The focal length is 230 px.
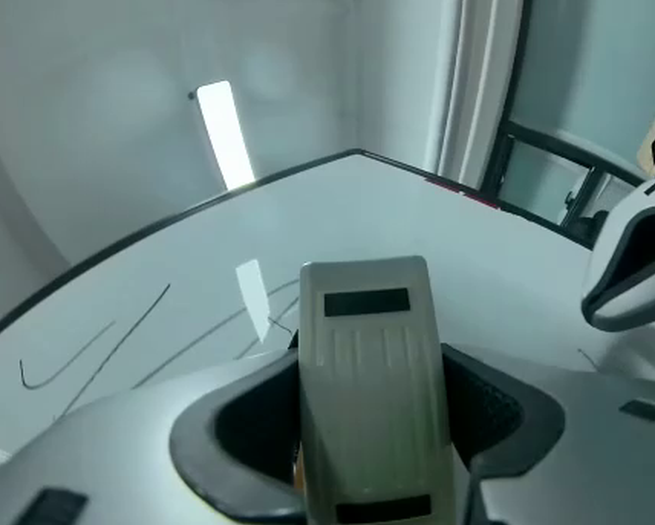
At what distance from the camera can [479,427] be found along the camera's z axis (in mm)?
68

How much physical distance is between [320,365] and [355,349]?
0.054ft

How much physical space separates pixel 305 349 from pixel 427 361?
53 mm

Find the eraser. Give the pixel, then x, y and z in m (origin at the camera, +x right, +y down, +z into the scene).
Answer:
(368, 403), at (0.015, 0.059, 0.089)

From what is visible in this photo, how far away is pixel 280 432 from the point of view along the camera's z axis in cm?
9.0

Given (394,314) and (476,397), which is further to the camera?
(394,314)

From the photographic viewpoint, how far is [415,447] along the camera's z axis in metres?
0.079

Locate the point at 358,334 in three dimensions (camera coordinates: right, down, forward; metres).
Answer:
(0.013, 0.032, 0.098)

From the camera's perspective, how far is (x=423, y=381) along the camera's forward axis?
8.7 centimetres

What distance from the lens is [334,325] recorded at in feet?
0.333

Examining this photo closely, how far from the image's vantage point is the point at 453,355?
0.088 metres

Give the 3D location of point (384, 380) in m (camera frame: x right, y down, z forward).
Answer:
(0.023, 0.050, 0.090)

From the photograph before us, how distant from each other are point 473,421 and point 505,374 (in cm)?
2.4

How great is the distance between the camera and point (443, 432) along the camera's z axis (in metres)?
0.081

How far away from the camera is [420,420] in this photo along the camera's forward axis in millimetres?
84

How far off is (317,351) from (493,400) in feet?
0.235
